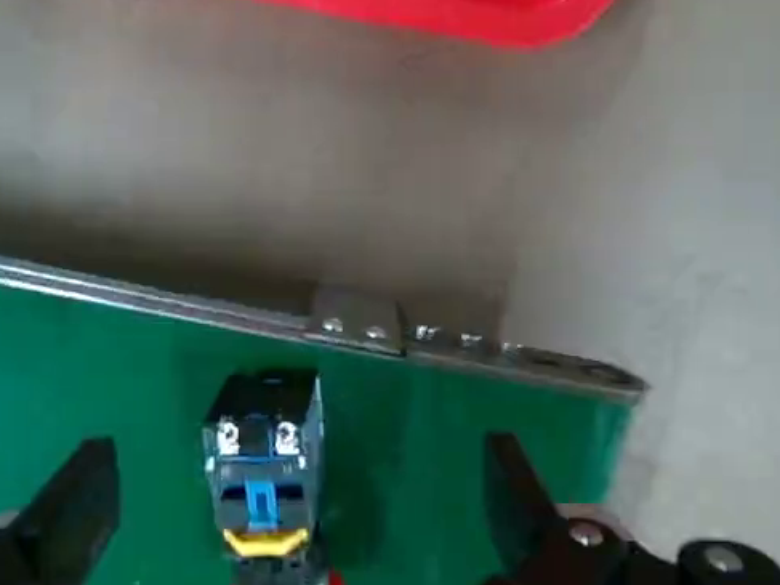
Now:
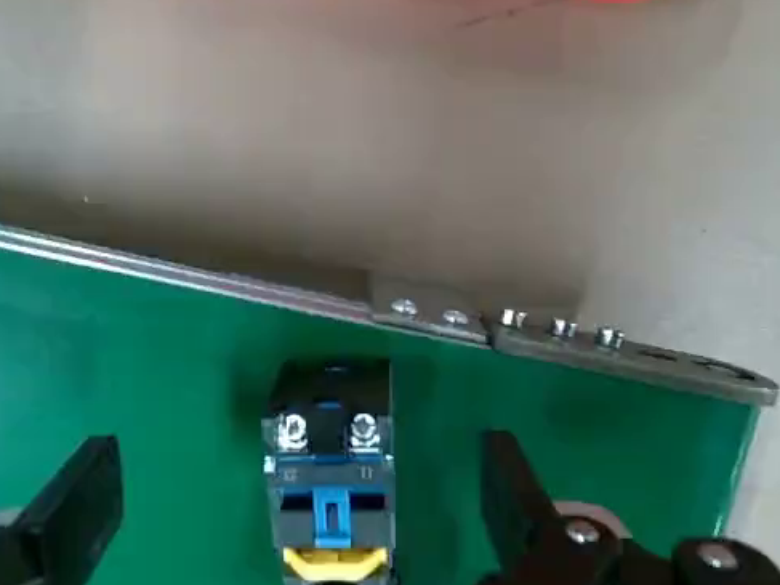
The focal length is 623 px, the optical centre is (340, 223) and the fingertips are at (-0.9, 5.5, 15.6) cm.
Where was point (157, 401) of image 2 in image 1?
[124, 407]
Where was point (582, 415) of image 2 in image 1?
[479, 415]
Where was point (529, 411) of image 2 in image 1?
[436, 411]
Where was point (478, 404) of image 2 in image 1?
[392, 405]
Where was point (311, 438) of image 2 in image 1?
[242, 442]
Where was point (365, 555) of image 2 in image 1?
[289, 534]
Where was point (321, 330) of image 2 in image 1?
[262, 346]
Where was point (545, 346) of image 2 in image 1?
[445, 359]
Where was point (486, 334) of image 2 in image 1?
[400, 347]
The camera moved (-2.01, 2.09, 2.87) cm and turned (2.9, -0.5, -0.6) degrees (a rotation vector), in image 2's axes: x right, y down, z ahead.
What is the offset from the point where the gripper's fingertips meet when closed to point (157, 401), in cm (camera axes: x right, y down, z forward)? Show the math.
Same point in image 1: (124, 407)
Lens distortion: small
Without the rotation = (124, 407) rotated by (-2.9, 0.5, 0.6) degrees = (124, 439)
Disparity in y = 439 - 401 = 38 px
Pixels from centre = 439 - 223 = 216 px
Depth = (focal length * move down - pixels from centre * move ahead) / disparity = (623 * 2.09 - 216 * 2.87) / 38 = (1302.07 - 619.92) / 38 = 682.15 / 38 = 18.0 cm
Right of the camera = (x - centre x) * depth / focal length = (157 - 340) * 18.0 / 623 = -5.3 cm
Down from the camera = (y - centre y) * depth / focal length = (401 - 223) * 18.0 / 623 = 5.1 cm
Offset = (right, down, depth) - fingertips = (-5.3, 5.1, 18.0) - (-0.9, 5.5, 15.6) = (-4.4, -0.4, 2.4) cm
Is that point where the fingertips would close? no
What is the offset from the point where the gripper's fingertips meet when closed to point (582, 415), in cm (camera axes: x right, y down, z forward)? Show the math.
Same point in image 1: (479, 415)
Lens distortion: small
Without the rotation = (479, 415) rotated by (-2.9, 0.5, 0.6) degrees = (485, 452)
Disparity in x = 485 - 582 = -97 px
Pixels from centre = 485 - 340 = 145 px
Depth = (focal length * move right - pixels from centre * move ahead) / disparity = (623 * (-2.01) - 145 * 2.87) / (-97) = (-1252.23 - 416.15) / (-97) = -1668.38 / (-97) = 17.2 cm
Right of the camera = (x - centre x) * depth / focal length = (582 - 340) * 17.2 / 623 = 6.7 cm
Down from the camera = (y - centre y) * depth / focal length = (415 - 223) * 17.2 / 623 = 5.3 cm
Offset = (right, down, depth) - fingertips = (6.7, 5.3, 17.2) - (-0.9, 5.5, 15.6) = (7.6, -0.2, 1.6) cm
Is that point where the fingertips would close? no
